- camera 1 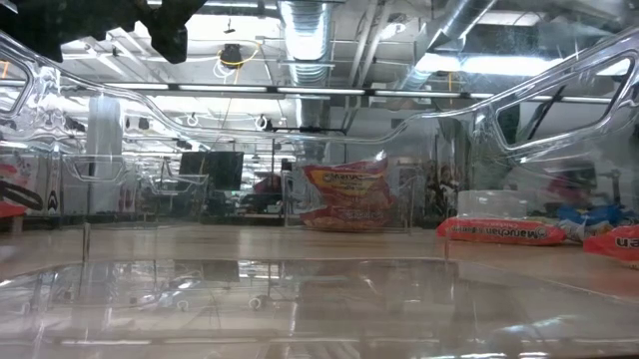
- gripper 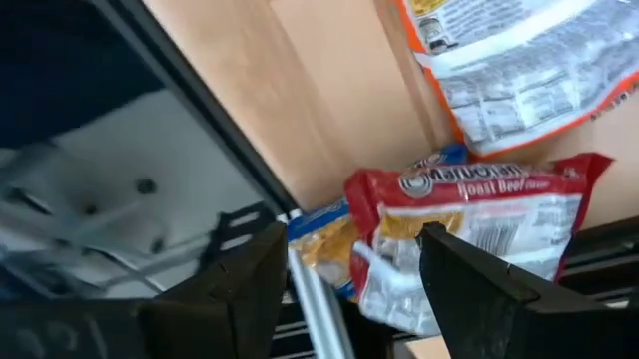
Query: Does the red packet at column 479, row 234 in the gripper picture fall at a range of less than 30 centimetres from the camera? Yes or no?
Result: yes
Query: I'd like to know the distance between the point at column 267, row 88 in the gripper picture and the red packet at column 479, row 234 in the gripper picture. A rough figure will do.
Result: about 13 centimetres
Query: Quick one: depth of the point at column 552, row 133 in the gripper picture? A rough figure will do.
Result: about 15 centimetres
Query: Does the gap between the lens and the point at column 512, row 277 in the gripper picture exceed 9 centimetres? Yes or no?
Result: no
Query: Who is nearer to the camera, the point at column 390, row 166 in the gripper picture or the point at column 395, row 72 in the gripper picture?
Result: the point at column 395, row 72 in the gripper picture
